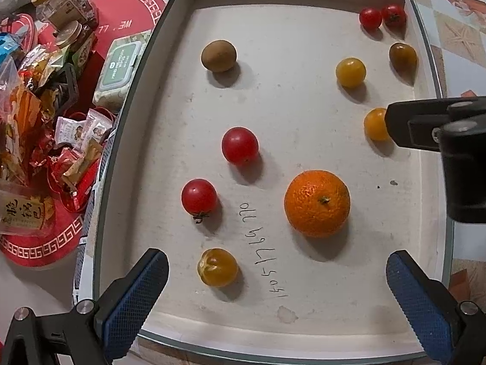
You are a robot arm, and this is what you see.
Which side of the dark tomato at 402,58, right or left from the camera's view, is nearer to the mandarin at 317,203 for a hand to reach in?
left
Viewing this image upside down (turned, not mirrored), which side of the brown round fruit at 218,56 is the mandarin at 317,203 on, left or right?
left
Cropping steadily from the left border, which object starts losing pixels first: the brown round fruit at 218,56 or the dark tomato at 402,58?
the brown round fruit
